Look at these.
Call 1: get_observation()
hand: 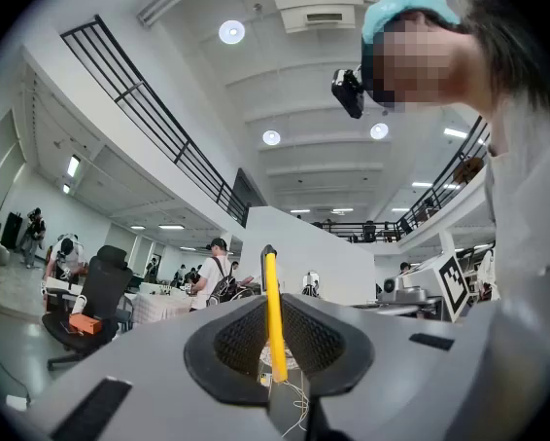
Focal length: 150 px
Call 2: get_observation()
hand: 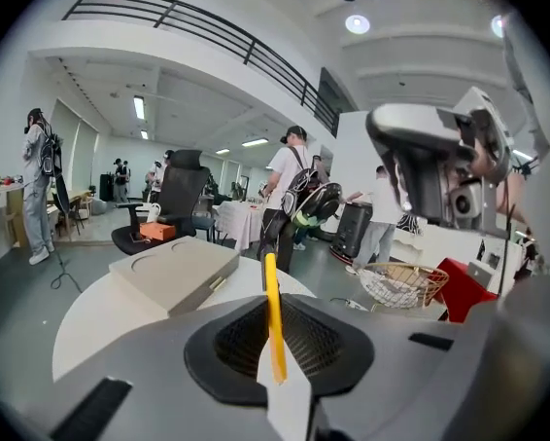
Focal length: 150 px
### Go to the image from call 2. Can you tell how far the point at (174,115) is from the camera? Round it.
About 2.9 m

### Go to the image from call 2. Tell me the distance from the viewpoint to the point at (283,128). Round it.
About 3.4 m

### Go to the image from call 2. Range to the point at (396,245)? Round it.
About 2.8 m

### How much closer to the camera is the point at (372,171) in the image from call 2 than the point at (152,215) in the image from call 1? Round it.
0.7 m

